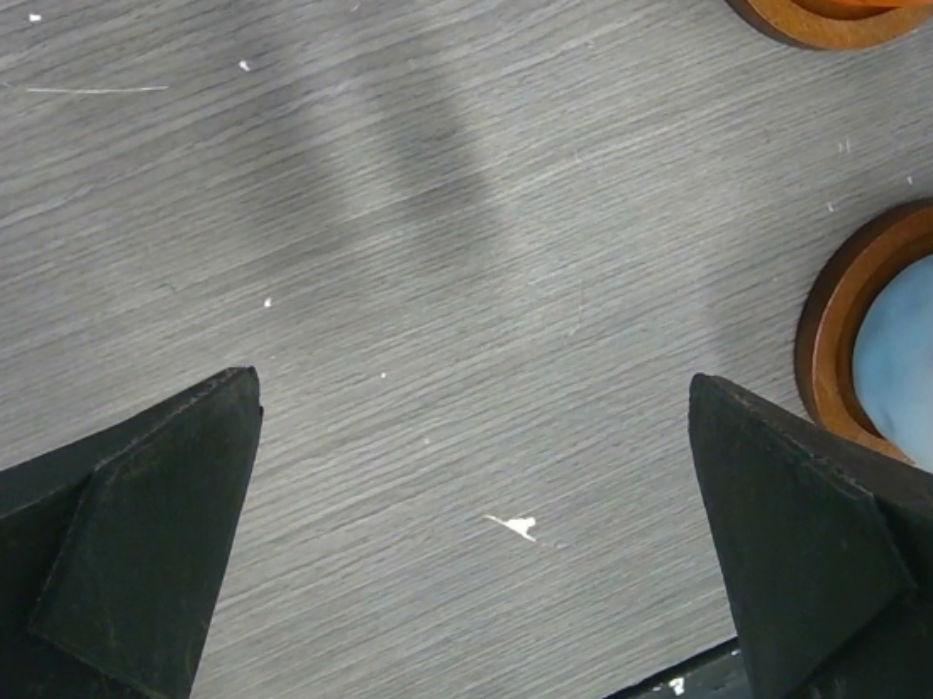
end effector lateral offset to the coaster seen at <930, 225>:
Right: 16.8 centimetres.
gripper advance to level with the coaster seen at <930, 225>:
11.1 centimetres.
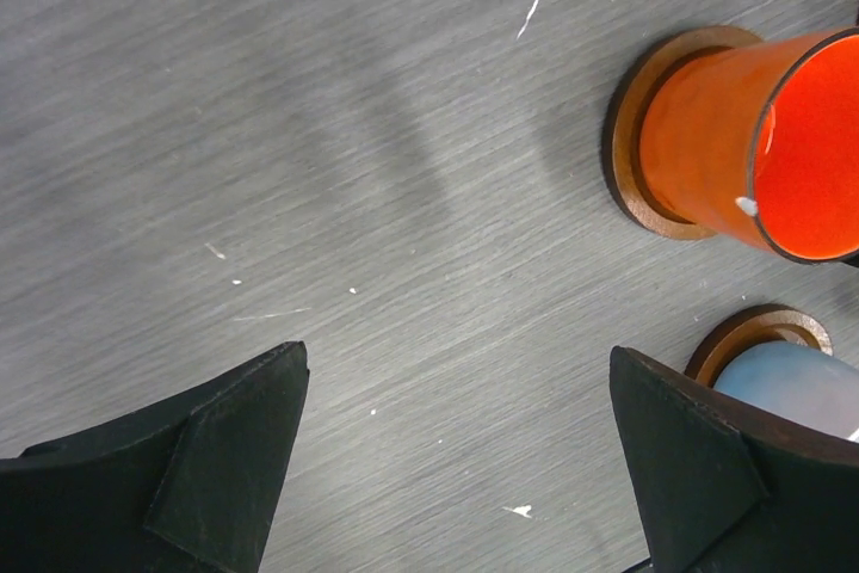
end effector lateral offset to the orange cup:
Right: 16.2 centimetres.
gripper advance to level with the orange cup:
13.8 centimetres.
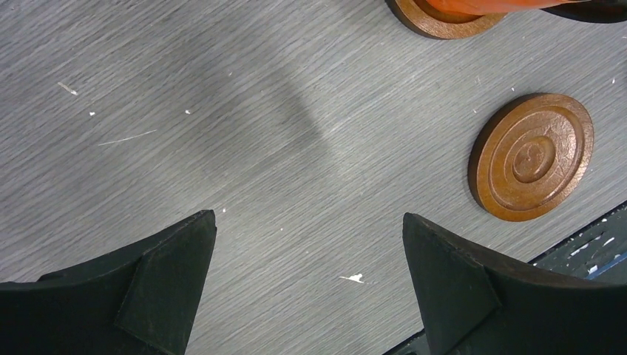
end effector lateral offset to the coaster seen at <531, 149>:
Right: 18.1 centimetres.
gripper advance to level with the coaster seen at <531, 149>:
10.2 centimetres.
